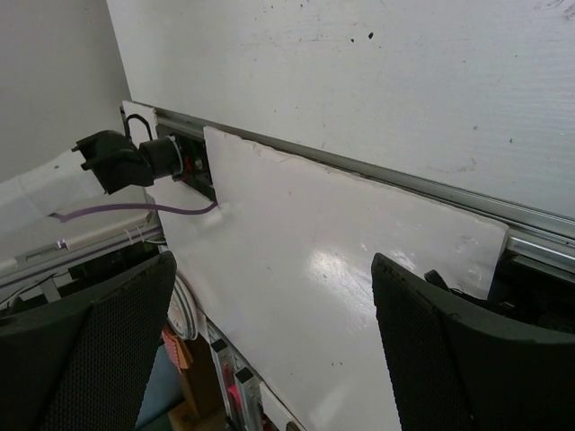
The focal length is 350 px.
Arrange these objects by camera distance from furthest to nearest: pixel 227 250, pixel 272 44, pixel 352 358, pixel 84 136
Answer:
pixel 84 136 → pixel 227 250 → pixel 352 358 → pixel 272 44

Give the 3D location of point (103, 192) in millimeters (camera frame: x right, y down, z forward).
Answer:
(-267, -41, 506)

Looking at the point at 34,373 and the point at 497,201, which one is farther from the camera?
the point at 497,201

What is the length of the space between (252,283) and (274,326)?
0.076 metres

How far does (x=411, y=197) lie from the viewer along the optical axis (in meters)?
0.259

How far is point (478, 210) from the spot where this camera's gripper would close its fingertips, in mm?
154

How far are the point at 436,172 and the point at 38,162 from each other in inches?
32.04

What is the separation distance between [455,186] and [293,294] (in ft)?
0.913

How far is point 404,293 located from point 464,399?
0.127 ft

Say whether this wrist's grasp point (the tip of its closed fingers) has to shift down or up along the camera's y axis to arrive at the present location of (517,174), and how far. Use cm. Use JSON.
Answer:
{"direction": "up", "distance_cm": 4.3}

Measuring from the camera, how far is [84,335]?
0.082 meters

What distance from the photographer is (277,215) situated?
423 mm

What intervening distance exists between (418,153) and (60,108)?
0.776 meters

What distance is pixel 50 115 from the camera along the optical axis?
0.729m

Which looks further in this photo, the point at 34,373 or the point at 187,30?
the point at 187,30

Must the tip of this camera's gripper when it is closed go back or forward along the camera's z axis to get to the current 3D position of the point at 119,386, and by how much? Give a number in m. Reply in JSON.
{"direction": "back", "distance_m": 0.049}

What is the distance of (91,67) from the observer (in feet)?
2.445

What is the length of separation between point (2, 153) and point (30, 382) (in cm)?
83.8

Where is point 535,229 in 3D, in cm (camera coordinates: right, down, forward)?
(14.6, 0.5, 20.6)

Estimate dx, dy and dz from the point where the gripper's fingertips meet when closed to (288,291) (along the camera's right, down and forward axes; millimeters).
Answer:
(8, 77, 318)

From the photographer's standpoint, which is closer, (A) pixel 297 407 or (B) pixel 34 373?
(B) pixel 34 373

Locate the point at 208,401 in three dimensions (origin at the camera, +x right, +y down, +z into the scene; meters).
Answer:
(-0.927, 2.128, 4.103)

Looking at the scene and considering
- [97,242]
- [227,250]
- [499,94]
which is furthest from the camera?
[97,242]

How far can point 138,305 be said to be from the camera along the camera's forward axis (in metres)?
0.112

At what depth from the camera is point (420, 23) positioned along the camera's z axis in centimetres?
21.5

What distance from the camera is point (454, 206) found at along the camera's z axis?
239 millimetres

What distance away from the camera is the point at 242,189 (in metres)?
0.470
